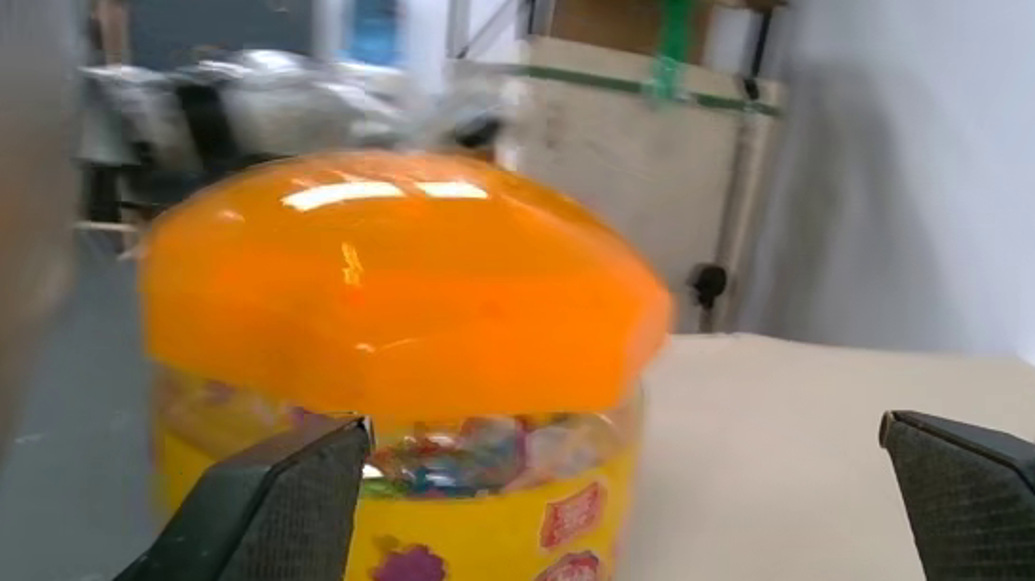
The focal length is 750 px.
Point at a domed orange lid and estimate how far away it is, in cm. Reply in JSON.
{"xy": [376, 283], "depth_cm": 15.7}
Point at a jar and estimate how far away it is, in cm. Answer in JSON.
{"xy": [432, 297], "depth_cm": 15.8}
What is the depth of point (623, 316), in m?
0.18
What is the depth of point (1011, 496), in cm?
7.4
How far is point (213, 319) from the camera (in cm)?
16.2
